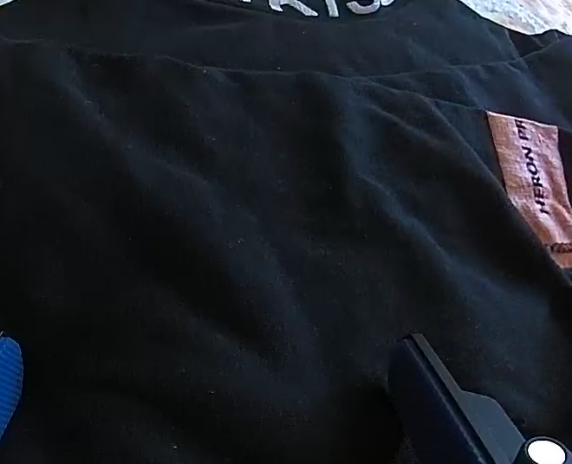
[request] Measure the straight-line distance from the black sweater located at (169, 209) to the spot at (436, 126). Roughly is fine.
[reply] 0.11 m.
[request] Give me the direct distance from the spot at (104, 328) to the spot at (217, 215). Roughly is fine.
[reply] 0.04 m.
[request] Distance of the spot at (104, 328) from camera < 0.2 m?
[reply] Yes.
[request] Depth of the black sweater located at (169, 209) from the viewer? Roughly is fine.
[reply] 0.13 m.
